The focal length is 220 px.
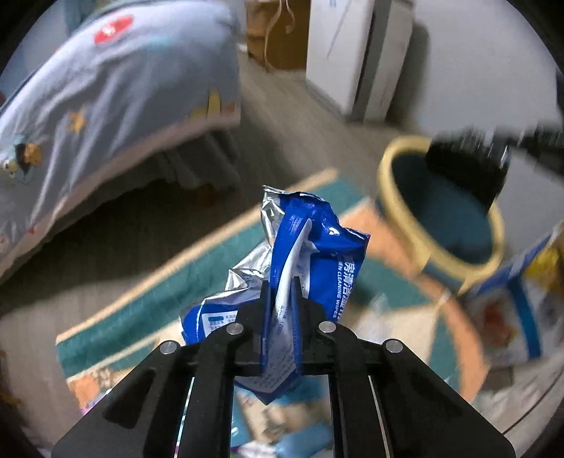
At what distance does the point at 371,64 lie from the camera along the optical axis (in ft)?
1.731

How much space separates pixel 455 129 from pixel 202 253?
863 mm

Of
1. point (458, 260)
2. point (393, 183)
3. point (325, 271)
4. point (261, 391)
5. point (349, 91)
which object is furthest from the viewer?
point (349, 91)

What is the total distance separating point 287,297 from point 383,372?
0.062m

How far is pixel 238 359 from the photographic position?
0.211 ft

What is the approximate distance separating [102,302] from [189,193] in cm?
40.0

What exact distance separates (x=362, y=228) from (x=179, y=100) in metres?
0.290

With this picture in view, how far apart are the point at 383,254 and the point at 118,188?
49.0 centimetres

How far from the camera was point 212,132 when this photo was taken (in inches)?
15.08

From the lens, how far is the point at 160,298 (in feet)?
0.658

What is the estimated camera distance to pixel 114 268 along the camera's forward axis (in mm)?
452

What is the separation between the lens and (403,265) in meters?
0.228

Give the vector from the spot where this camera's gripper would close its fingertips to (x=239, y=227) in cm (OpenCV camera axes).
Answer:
(-4.9, -4.2, 11.9)

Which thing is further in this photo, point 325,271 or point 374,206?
point 374,206

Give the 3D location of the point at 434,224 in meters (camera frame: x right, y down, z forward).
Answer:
(0.350, -0.019, 0.409)

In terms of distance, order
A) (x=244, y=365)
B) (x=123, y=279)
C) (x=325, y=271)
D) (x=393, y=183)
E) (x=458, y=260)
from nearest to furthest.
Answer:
(x=244, y=365), (x=325, y=271), (x=458, y=260), (x=393, y=183), (x=123, y=279)

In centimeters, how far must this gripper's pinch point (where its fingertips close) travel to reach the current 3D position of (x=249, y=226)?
13.3

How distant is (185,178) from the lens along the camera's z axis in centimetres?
39.0

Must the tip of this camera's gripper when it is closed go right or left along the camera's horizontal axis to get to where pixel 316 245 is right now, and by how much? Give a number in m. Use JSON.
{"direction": "right", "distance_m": 0.020}

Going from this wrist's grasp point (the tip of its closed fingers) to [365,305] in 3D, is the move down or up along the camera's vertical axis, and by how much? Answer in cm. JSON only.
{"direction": "down", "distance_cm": 4.3}

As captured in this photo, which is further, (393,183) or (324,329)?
(393,183)

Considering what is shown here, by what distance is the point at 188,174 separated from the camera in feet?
1.269

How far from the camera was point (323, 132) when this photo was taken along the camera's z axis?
0.716 meters

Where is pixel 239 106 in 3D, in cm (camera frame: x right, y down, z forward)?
(-6.4, -18.9, 28.0)

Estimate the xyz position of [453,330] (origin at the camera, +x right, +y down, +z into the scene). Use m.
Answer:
(0.210, 0.121, 0.185)

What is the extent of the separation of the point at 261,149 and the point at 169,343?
2.205 ft

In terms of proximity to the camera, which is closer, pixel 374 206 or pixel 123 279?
pixel 374 206
